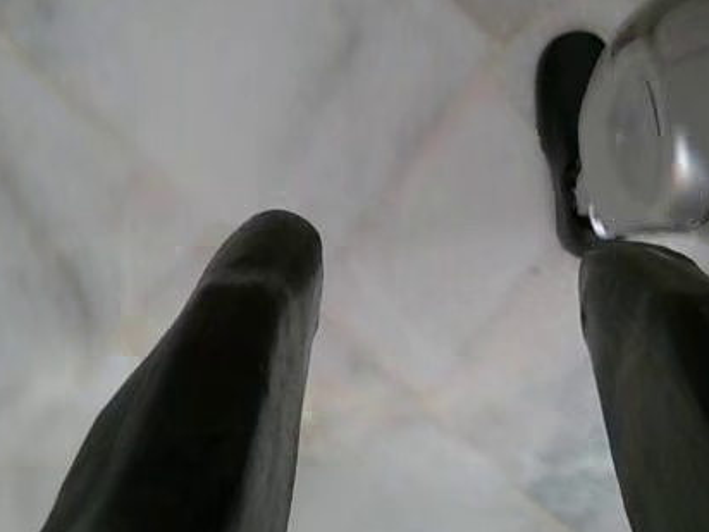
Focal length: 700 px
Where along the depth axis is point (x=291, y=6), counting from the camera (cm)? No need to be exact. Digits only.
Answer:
59
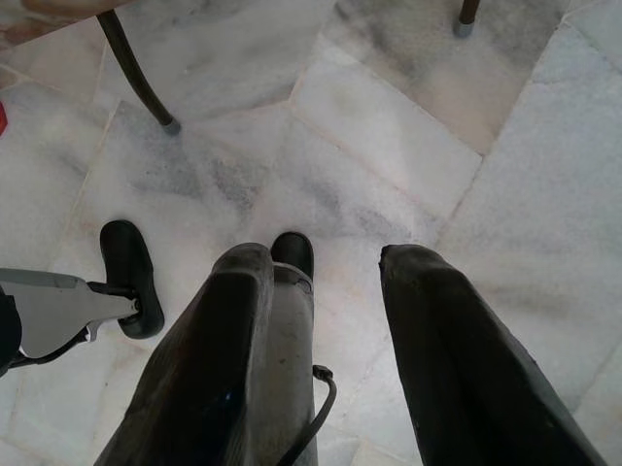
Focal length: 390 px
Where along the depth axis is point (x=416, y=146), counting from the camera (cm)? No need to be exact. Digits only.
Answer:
61
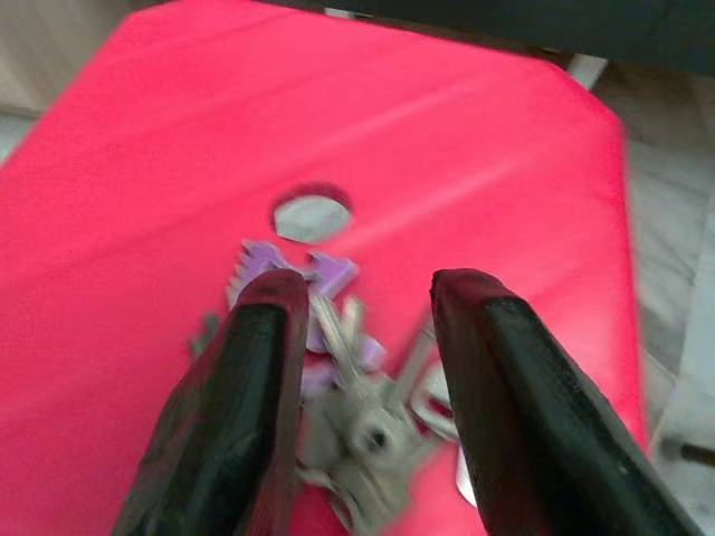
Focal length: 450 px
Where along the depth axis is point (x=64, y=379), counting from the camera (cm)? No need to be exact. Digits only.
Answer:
14
